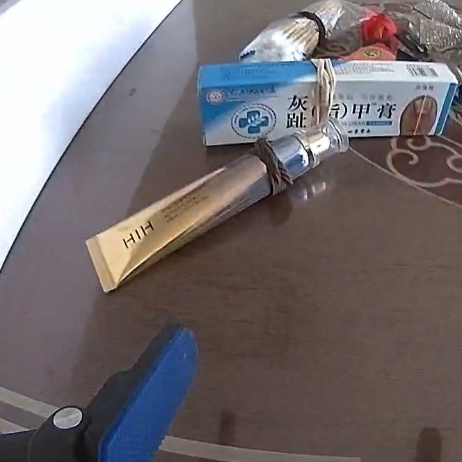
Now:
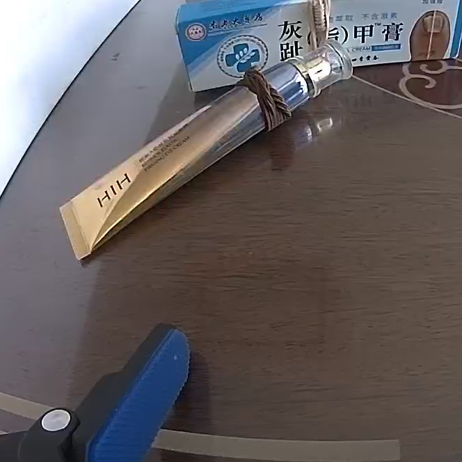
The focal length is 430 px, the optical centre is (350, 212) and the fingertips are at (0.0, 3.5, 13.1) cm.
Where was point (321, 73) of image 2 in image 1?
[320, 147]
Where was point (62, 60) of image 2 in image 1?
[85, 92]
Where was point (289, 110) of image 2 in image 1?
[291, 179]
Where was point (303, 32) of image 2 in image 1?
[308, 105]
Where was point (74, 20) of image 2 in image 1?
[97, 55]
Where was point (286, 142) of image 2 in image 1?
[286, 204]
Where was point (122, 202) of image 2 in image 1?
[145, 246]
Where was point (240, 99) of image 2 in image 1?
[251, 165]
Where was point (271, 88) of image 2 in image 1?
[278, 160]
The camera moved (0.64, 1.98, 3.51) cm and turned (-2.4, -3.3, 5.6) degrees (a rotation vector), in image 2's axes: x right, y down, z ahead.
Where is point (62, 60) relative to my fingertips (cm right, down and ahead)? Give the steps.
In image 1: (85, 92)
Lens distortion: too large to triangulate
Estimated depth ≈ 20.8 cm
Right of the camera ≈ -17.7 cm
Down from the camera ≈ -9.4 cm
Offset = (right, down, depth) − fingertips = (-17.7, -9.4, 20.8) − (0.0, 3.5, 13.1) = (-17.7, -12.9, 7.7) cm
Between the fingers? no
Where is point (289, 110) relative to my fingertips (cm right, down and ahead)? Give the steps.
In image 1: (291, 179)
Lens distortion: small
Corrected for the turn = (291, 179) rotated by (2.4, 3.3, -5.6) degrees = (312, 166)
Shift in y = 166 − 110 = 56 px
Pixels from centre = 166 − 212 = -46 px
Depth = (focal length × move down − pixels from centre × move ahead) ÷ shift = (430 × 1.98 − (-46) × 3.51) ÷ 56 = (851.4 − (-161.46)) ÷ 56 = 1012.86 ÷ 56 = 18.1 cm
Right of the camera ≈ -2.7 cm
Down from the camera ≈ -4.4 cm
Offset = (right, down, depth) − fingertips = (-2.7, -4.4, 18.1) − (0.0, 3.5, 13.1) = (-2.7, -7.9, 5.0) cm
Between the fingers? no
